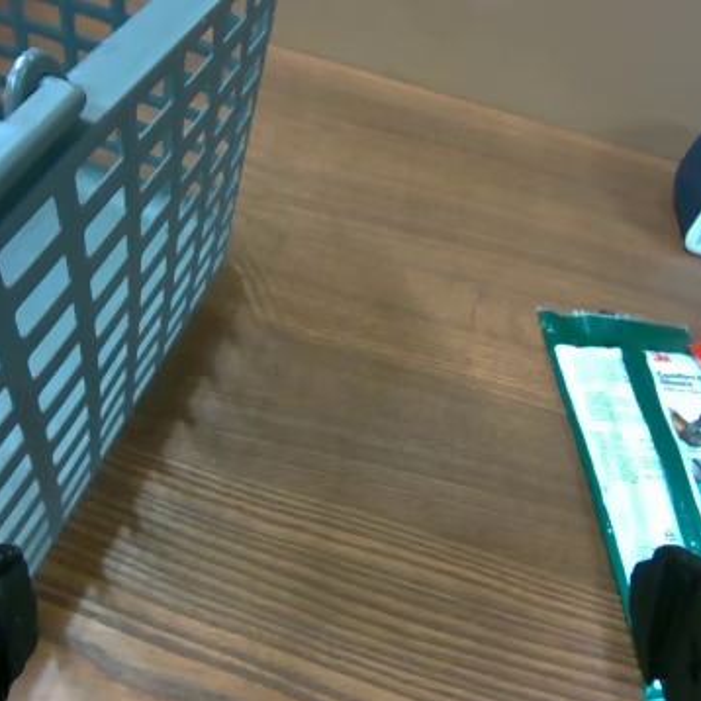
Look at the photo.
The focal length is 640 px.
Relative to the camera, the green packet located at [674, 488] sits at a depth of 42.8 centimeters.
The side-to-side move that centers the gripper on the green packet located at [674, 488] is 22.5 centimeters to the right.
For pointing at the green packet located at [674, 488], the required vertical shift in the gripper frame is down.
